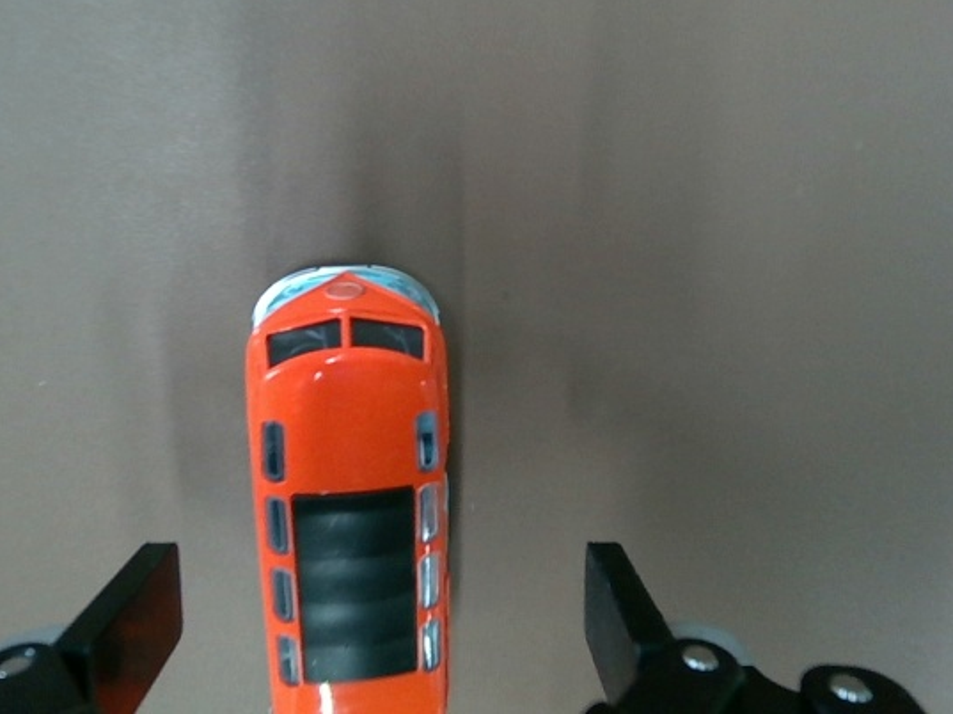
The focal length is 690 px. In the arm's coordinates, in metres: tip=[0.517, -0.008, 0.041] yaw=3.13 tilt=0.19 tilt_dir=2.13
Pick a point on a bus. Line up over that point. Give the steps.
Bus: at (348, 476)
Going straight down, the gripper lands at: (384, 555)
Gap right in the picture ~ -0.007 m
Gap up in the picture ~ 0.024 m
Picture right, in the arm's axes = (cos(yaw), sin(yaw)) = (cos(3.13), sin(3.13)) = (-1.000, 0.012)
Picture up, in the arm's axes = (-sin(yaw), cos(yaw)) = (-0.012, -1.000)
Move = gap right * picture right + gap up * picture up = -0.007 * (-1.000, 0.012) + 0.024 * (-0.012, -1.000) = (0.007, -0.024) m
Goal = tip + move = (0.517, -0.008) + (0.007, -0.024) = (0.524, -0.032) m
Length of the move = sqrt(0.007**2 + (-0.024)**2) = 0.025 m
Lined up to begin with (within 0.02 m)? 0.025 >= 0.02, so no
